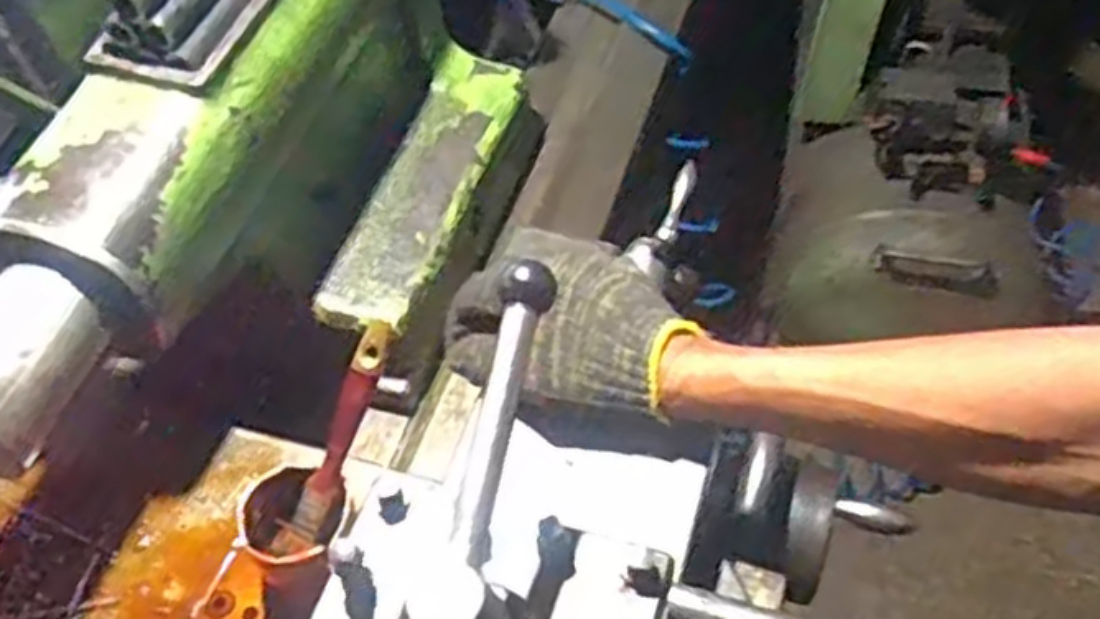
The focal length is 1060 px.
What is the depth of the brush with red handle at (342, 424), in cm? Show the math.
Opposite edges: (390, 325), (289, 554)
Real span ≈ 14.0 cm
Apparent span = √((390 - 289)² + (554 - 325)²) = 250 px
Depth = focal length × real span / apparent span = 1060 × 14.0 / 250 = 59.4 cm
